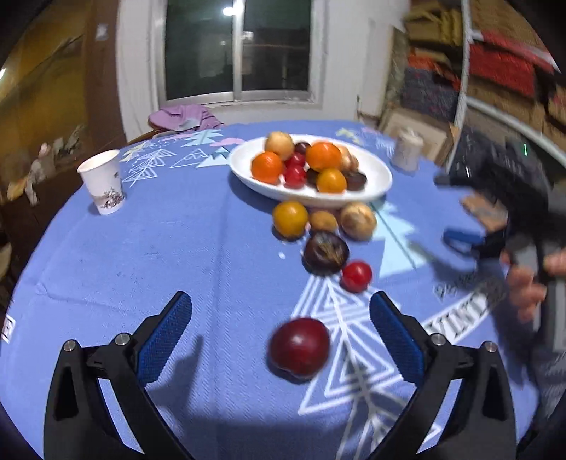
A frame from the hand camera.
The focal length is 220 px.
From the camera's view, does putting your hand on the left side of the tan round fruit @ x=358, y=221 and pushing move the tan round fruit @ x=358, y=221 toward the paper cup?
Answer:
No.
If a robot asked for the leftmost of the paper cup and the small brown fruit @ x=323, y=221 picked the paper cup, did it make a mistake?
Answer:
No.
